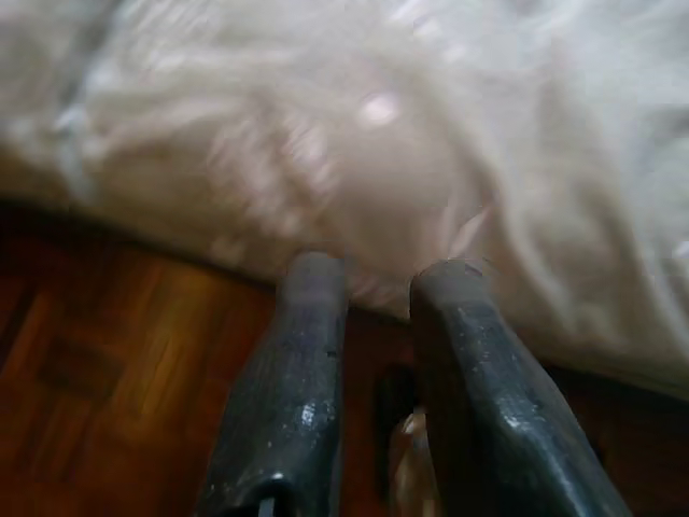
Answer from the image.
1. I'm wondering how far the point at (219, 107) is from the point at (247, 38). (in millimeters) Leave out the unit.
54
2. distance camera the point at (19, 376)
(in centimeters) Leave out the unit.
80
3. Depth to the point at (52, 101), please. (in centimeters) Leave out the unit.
30
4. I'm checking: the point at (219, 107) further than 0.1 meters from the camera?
yes
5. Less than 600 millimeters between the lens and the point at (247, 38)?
yes
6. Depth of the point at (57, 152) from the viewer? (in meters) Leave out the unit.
0.31
